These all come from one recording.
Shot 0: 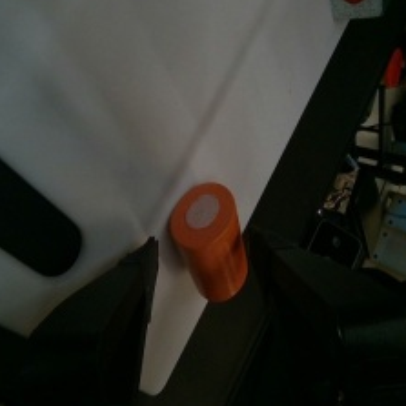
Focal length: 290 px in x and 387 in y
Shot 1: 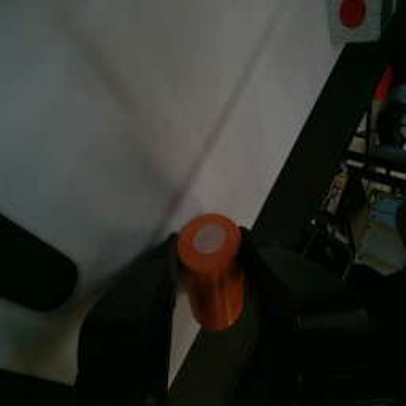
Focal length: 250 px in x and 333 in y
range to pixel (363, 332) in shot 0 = 0.072 m
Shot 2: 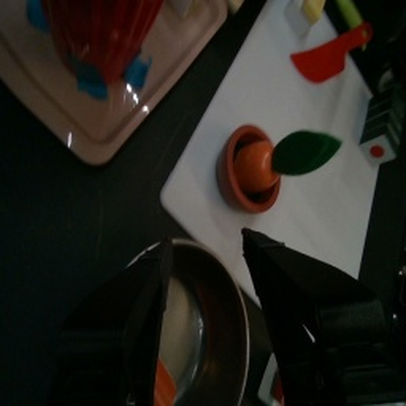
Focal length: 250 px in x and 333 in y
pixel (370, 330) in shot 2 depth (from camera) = 0.072 m
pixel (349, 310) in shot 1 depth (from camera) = 0.072 m
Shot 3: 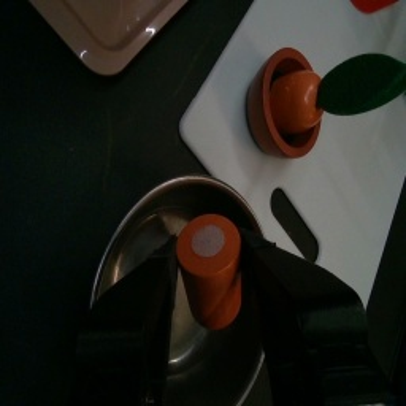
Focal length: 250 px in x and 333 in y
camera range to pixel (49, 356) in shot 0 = 0.069 m
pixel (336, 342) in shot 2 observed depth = 0.071 m
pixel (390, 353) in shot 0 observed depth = 0.073 m
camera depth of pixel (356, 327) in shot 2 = 0.072 m
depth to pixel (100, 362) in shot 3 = 0.069 m
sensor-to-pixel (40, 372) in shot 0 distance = 0.068 m
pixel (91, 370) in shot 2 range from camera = 0.069 m
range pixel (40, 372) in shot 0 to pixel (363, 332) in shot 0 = 0.080 m
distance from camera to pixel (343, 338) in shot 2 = 0.071 m
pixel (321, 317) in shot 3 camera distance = 0.072 m
